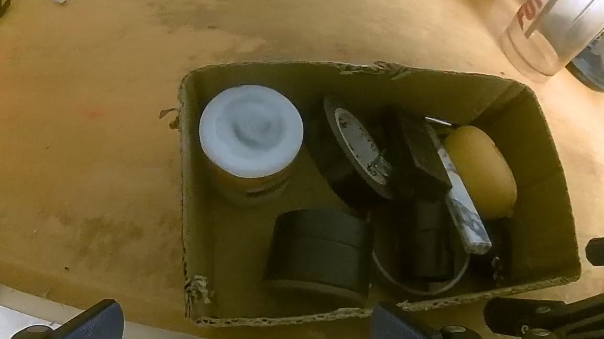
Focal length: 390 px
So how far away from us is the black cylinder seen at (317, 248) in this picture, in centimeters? The depth is 18.9 centimeters.
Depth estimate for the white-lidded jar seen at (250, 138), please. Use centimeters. It's roughly 20.0 centimeters from the lens.
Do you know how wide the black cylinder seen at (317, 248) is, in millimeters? I'd put it at 52 millimeters.
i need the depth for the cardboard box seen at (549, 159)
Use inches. The camera is 7.8 inches from the cardboard box seen at (549, 159).
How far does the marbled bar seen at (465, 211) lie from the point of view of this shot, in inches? I'd say 7.7 inches.
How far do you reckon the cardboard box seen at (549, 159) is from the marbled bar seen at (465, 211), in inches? It comes to 3.3 inches.
